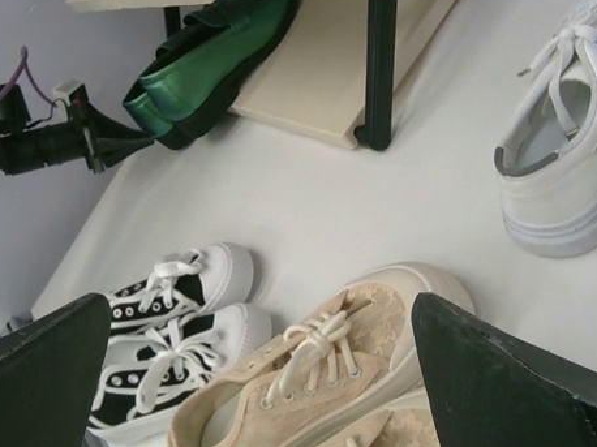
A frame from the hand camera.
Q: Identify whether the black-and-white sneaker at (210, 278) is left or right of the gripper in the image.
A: left
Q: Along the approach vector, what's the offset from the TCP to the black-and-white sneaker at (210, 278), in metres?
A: 0.220
